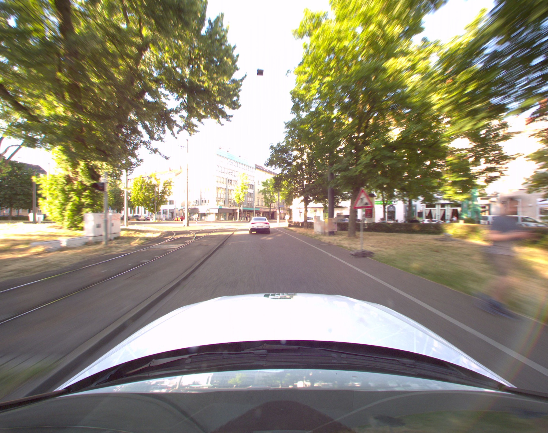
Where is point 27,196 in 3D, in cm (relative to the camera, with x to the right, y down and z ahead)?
(-5029, -367, 4115)

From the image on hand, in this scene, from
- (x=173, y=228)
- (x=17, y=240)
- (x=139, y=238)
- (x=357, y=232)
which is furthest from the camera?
(x=173, y=228)

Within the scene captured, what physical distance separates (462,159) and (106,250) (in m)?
16.4

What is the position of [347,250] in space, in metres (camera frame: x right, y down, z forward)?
(2.96, 1.47, 8.76)

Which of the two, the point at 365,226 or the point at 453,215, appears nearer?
the point at 365,226

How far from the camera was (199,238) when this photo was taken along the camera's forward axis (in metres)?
13.4

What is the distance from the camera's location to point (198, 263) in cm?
654

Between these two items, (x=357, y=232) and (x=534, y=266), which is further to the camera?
(x=357, y=232)

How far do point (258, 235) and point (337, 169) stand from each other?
7689mm

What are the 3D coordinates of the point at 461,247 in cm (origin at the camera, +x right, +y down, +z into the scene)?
(715, 123, 801)

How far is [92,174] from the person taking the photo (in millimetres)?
12507

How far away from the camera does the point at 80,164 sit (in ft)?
37.8

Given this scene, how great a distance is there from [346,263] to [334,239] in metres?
5.69

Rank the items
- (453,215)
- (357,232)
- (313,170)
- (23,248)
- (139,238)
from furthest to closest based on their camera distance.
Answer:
(453,215) > (313,170) > (357,232) > (139,238) > (23,248)

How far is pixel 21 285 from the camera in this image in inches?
172

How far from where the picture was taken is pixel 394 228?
620 inches

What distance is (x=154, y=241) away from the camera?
38.5 ft

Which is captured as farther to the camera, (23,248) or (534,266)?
(23,248)

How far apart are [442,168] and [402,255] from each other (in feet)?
25.0

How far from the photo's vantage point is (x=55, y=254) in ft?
22.4

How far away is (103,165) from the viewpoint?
11511 mm

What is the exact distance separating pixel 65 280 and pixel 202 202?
56092mm

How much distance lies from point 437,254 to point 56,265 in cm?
1175
